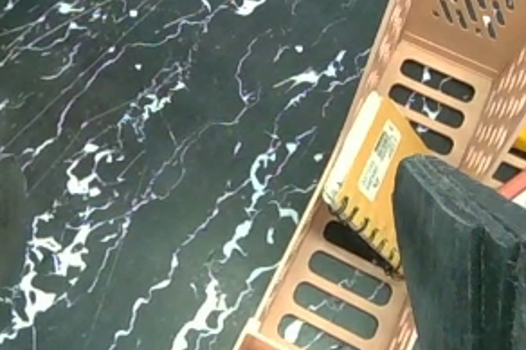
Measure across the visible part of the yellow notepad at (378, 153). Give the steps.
Actual span ~ 8.4 cm
Endpoints: (359, 233), (392, 101)
Span in the image = sqrt((392 - 359)**2 + (233 - 101)**2) = 136 px
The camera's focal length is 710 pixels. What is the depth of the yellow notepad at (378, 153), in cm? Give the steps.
Distance = focal length * actual span / span in the image = 710 * 8.4 / 136 = 43.9 cm
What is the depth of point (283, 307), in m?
0.467
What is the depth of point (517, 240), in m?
0.094
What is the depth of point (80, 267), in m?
0.486
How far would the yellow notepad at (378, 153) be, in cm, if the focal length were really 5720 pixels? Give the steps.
Distance = focal length * actual span / span in the image = 5720 * 8.4 / 136 = 353.3 cm
